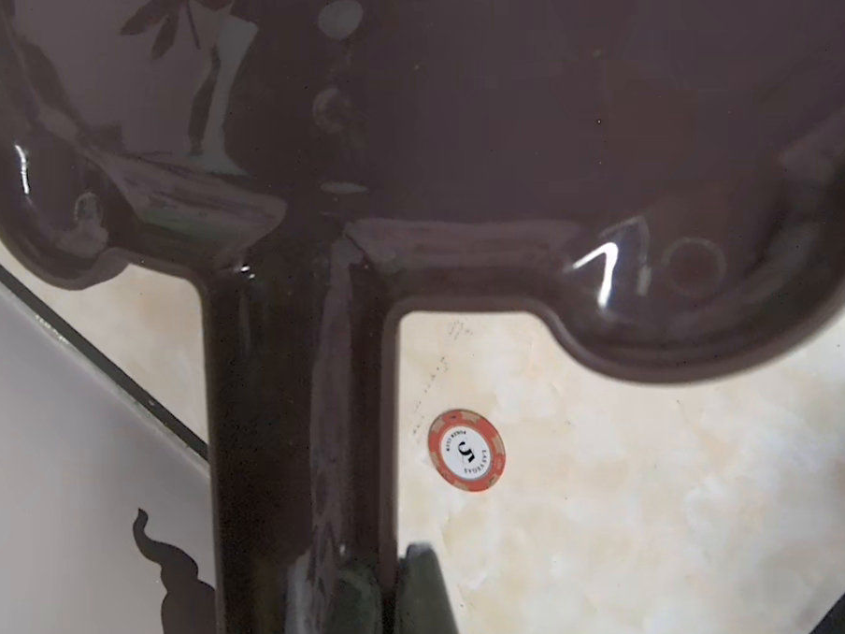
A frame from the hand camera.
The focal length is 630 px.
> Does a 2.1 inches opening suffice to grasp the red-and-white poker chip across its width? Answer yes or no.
yes
